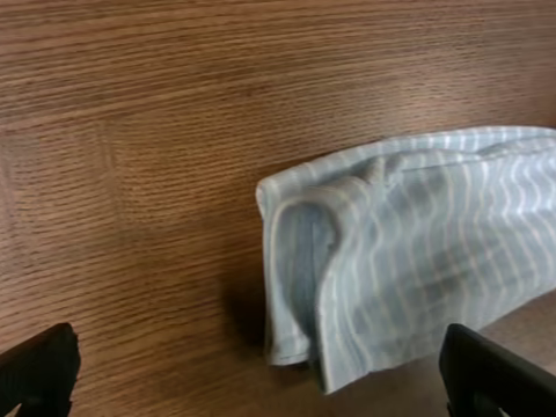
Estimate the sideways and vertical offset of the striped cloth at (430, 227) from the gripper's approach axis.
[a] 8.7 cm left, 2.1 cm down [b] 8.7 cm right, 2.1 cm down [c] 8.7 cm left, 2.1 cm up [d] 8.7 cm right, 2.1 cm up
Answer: b
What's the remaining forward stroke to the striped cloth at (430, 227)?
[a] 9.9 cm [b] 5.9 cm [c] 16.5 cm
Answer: a
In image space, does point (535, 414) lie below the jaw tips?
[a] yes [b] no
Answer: a
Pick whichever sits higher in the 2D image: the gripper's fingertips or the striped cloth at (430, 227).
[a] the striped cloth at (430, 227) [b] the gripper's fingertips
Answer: a
